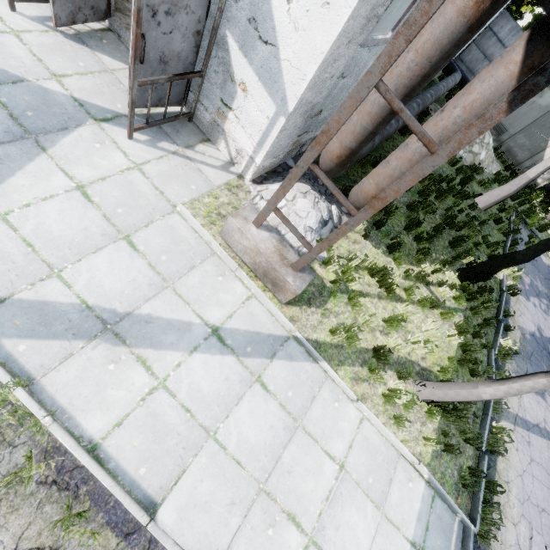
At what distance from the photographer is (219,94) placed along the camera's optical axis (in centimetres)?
512

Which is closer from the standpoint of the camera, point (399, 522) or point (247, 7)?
point (247, 7)

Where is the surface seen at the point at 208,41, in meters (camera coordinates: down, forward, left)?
(-3.96, 4.66, 1.13)

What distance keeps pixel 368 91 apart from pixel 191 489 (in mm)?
4856

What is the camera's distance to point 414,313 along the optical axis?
21.1 feet

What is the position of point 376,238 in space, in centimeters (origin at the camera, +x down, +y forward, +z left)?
(-98, 739, -274)

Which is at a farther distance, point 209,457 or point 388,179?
point 388,179

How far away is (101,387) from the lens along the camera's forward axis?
3373mm

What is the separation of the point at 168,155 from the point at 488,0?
492 cm

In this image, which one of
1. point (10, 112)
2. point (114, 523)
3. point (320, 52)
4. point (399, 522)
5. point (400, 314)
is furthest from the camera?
point (400, 314)

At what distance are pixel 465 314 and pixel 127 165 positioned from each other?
9.26 meters

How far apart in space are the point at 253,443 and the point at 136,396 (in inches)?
69.3

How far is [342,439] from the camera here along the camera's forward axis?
463 cm

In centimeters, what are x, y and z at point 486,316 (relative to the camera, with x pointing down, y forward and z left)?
(130, 859, -662)

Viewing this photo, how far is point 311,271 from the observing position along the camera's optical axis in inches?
195

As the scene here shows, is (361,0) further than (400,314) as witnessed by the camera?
No

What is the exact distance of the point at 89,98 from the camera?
4.86 m

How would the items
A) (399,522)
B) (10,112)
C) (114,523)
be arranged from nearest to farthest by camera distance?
1. (114,523)
2. (10,112)
3. (399,522)

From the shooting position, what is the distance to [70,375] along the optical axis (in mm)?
3275

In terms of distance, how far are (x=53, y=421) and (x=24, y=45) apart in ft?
19.7

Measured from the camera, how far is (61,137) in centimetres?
434

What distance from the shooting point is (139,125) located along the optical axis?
16.0 ft

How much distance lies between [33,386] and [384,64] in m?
4.91
